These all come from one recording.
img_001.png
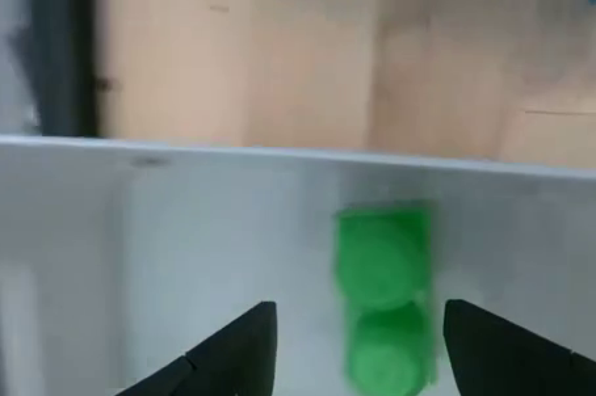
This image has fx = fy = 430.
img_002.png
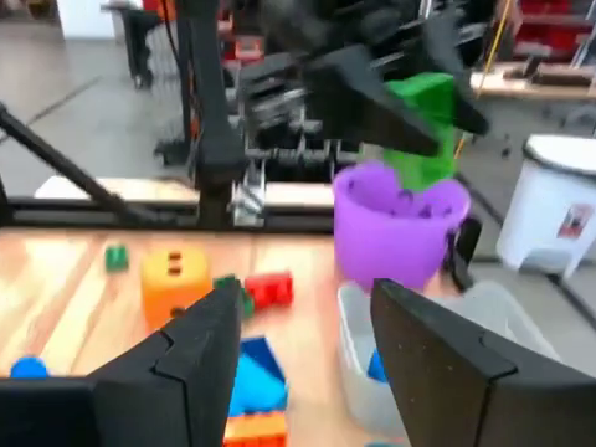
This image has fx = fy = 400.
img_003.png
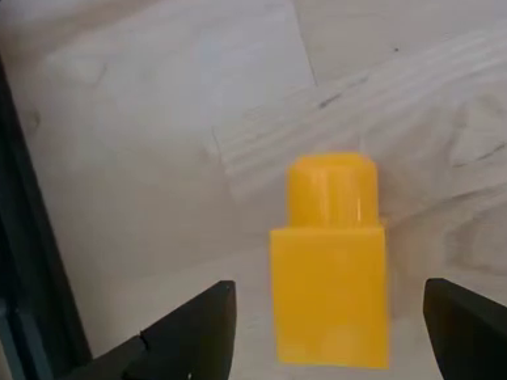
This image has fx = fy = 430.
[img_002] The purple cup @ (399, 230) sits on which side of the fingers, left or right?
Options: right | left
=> right
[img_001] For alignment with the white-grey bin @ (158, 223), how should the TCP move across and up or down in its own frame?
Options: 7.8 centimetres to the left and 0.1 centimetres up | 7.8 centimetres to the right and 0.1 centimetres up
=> 7.8 centimetres to the left and 0.1 centimetres up
